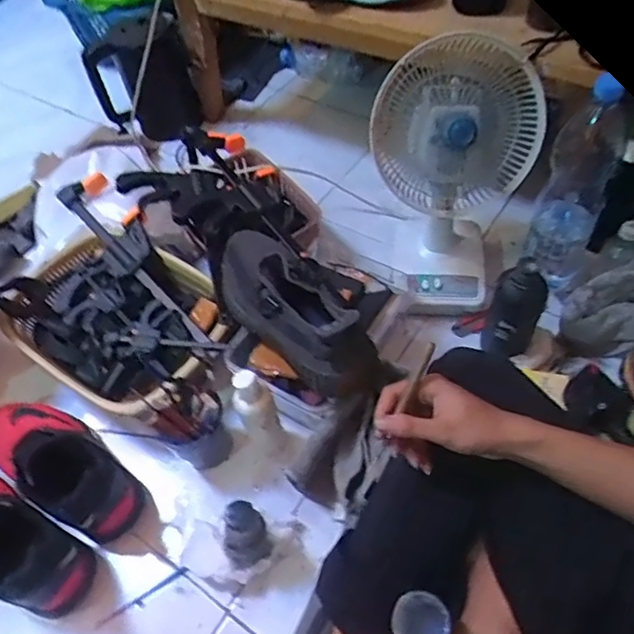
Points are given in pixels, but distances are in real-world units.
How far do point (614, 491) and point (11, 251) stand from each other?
3.291 ft

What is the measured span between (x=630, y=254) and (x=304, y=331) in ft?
1.667

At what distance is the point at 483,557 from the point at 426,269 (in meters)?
0.438

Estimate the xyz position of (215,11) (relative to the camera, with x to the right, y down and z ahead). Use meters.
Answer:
(-0.171, -0.517, 0.929)

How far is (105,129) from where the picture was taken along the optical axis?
3.985 feet

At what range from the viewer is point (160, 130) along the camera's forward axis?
3.719ft

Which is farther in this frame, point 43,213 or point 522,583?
point 43,213

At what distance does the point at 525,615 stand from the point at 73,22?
1.420 metres

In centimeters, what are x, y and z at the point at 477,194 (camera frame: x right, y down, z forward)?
(22.5, -17.1, 77.2)

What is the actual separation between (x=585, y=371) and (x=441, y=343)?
198 millimetres

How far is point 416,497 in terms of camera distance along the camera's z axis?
1.764 feet

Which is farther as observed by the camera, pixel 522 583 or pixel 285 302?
pixel 285 302

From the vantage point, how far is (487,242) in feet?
3.127

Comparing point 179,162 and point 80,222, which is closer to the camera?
point 80,222

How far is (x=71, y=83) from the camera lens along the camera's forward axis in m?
1.274

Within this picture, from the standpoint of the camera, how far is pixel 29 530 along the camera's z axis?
2.022ft

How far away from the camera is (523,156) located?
2.533 ft

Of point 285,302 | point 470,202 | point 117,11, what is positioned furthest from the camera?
point 117,11

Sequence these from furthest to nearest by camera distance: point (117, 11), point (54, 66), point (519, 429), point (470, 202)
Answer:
point (54, 66) → point (117, 11) → point (470, 202) → point (519, 429)

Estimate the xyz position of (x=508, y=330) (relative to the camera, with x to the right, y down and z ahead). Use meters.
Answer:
(0.252, 0.018, 0.724)

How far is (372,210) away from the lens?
3.246 ft

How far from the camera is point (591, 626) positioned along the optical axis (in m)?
0.515
